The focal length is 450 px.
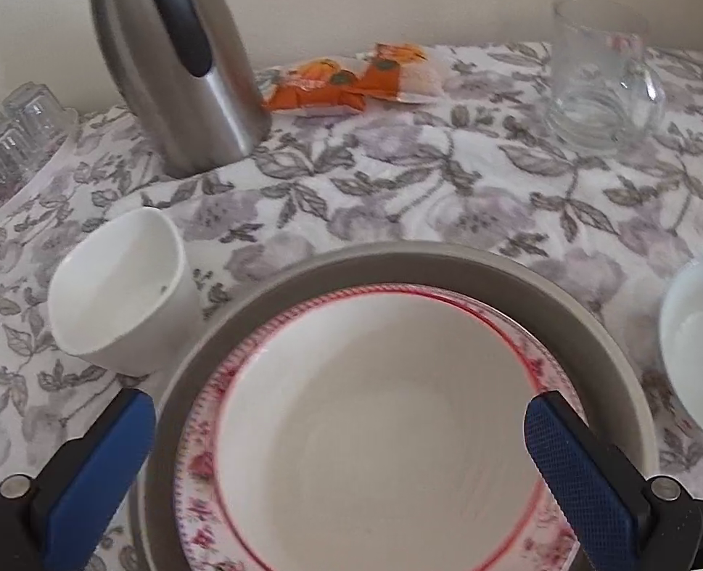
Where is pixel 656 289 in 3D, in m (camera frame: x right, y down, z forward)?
(0.201, 0.006, 0.243)

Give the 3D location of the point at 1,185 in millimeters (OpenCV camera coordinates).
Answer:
(-490, -134, 472)

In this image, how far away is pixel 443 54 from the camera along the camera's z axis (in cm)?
45.2

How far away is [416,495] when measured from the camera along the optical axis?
0.18 metres

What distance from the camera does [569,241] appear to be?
28.0 cm

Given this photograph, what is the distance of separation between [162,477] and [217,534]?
0.122ft

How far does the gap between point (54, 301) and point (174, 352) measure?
0.314 ft

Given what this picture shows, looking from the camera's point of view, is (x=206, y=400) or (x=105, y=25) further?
(x=105, y=25)

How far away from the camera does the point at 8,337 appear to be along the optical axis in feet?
1.09

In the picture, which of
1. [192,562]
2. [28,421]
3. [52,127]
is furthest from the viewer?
[52,127]

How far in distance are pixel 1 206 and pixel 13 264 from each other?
0.15 m

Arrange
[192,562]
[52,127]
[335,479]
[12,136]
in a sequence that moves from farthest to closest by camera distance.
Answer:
[52,127] > [12,136] > [335,479] > [192,562]

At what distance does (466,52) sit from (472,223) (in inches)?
10.61

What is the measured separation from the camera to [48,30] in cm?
48.0

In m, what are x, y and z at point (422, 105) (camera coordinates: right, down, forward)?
(0.068, -0.168, 0.390)

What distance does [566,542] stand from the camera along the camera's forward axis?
13.6 centimetres

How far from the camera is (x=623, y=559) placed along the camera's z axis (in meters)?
0.06

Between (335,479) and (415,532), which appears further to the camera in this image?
(335,479)

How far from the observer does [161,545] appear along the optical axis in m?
0.16

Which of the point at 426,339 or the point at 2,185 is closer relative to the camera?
the point at 426,339

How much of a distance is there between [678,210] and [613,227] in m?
0.07

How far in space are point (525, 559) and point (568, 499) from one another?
95mm

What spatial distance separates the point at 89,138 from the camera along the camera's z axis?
1.731 ft
